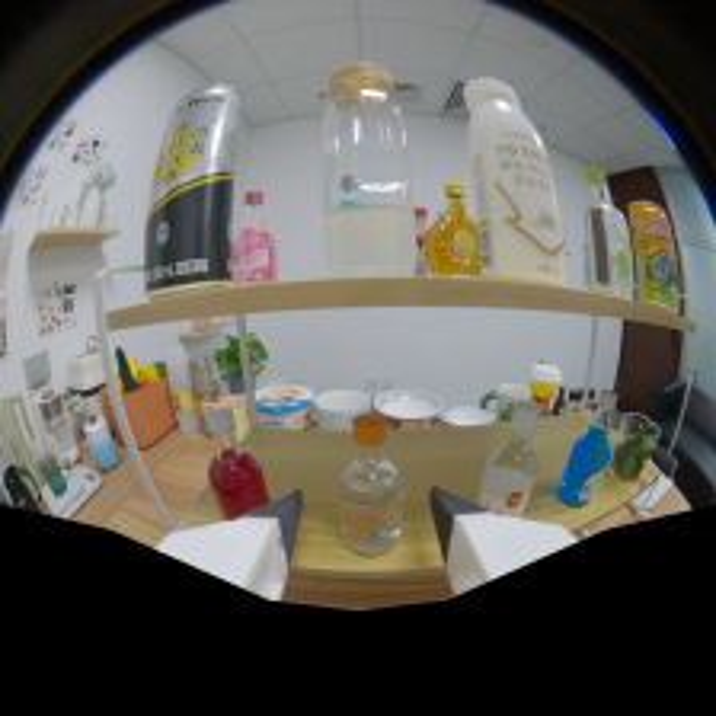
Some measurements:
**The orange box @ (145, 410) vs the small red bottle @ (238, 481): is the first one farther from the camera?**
yes

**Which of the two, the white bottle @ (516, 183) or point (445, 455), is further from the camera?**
point (445, 455)

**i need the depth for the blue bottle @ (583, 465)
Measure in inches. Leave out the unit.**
5.9

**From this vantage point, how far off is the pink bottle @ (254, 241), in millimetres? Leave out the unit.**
218

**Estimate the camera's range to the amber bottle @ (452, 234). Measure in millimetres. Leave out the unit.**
212

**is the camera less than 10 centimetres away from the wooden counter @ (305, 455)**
no

